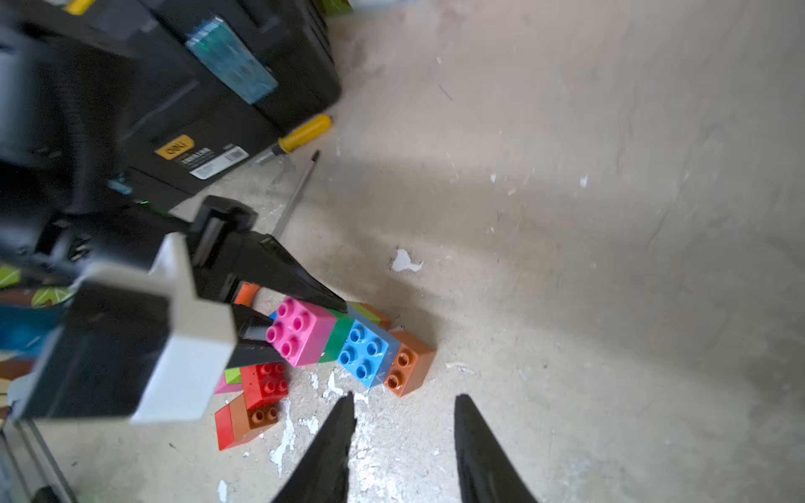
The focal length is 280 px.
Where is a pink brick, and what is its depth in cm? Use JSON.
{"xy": [297, 334], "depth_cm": 17.6}
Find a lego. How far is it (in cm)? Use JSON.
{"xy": [264, 378], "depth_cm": 26.3}
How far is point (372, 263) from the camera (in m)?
0.286
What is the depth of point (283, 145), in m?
0.374
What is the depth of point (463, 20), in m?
0.339
